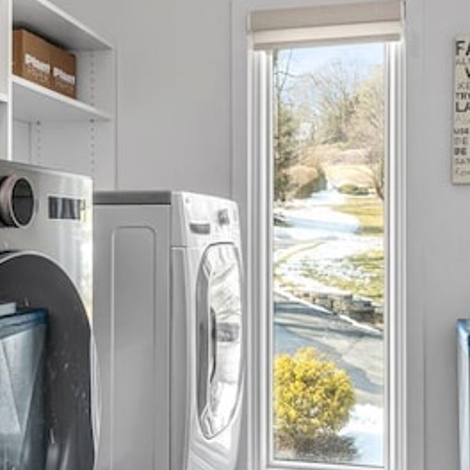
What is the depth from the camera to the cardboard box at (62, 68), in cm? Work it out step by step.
Edge pixels: (64, 48), (63, 95)
Real span across the view: about 17.3 cm
Span in the image = sqrt((64 - 63)^2 + (95 - 48)^2) = 47 px
Focal length: about 740 px
Depth = focal length * real span / span in the image = 740 * 17.3 / 47 = 272.4 cm
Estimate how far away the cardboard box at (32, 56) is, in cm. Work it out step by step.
Edge pixels: (32, 32), (32, 82)
Real span across the view: about 16.6 cm
Span in the image = 82 - 32 = 50 px
Depth = focal length * real span / span in the image = 740 * 16.6 / 50 = 245.7 cm
